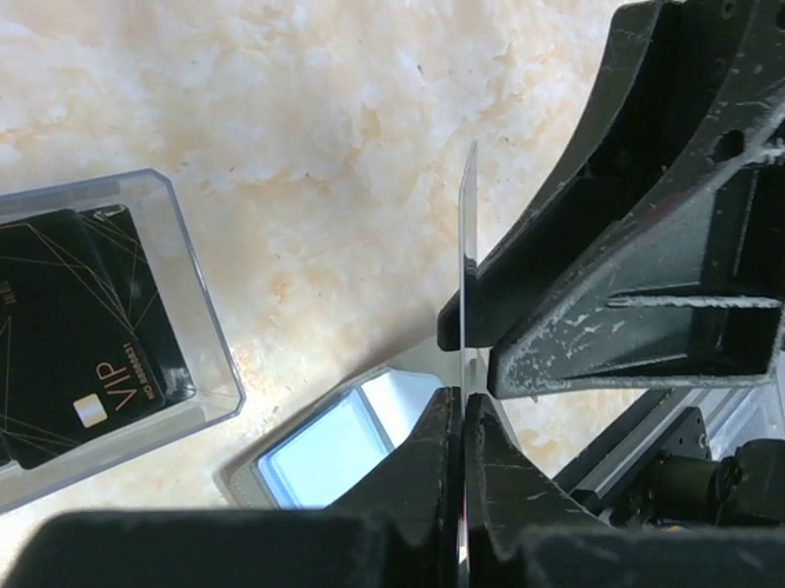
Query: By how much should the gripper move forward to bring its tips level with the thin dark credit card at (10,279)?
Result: approx. 70 millimeters
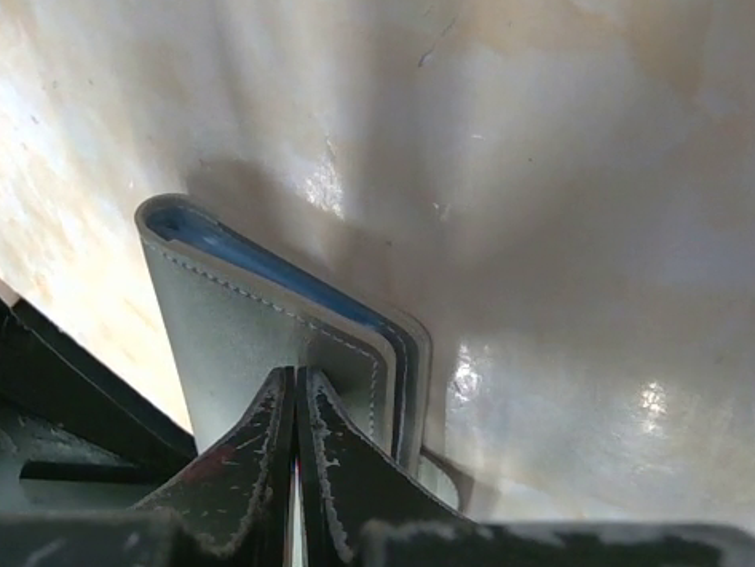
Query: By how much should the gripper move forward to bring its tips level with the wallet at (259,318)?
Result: approx. 10 millimeters
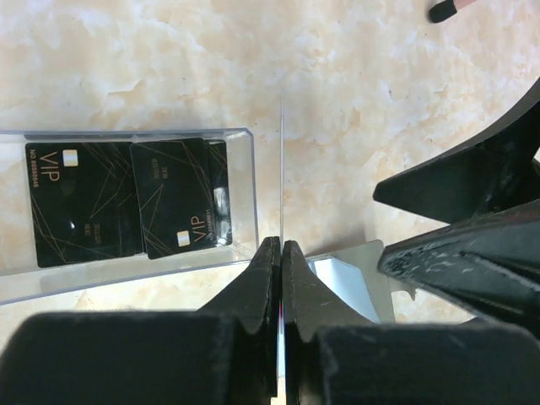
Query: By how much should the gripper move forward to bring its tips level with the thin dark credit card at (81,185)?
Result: approx. 92 millimeters
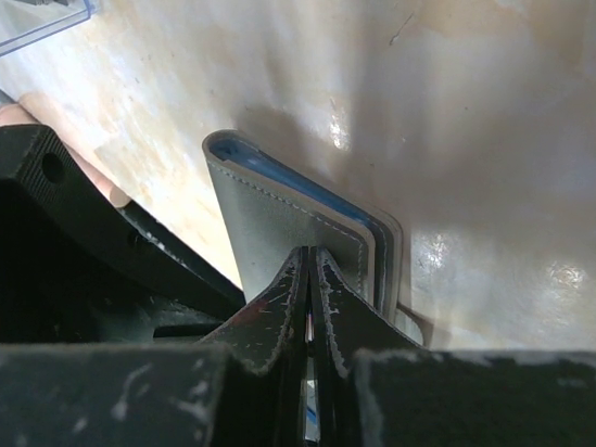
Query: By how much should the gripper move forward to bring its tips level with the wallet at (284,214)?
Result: approx. 10 millimeters
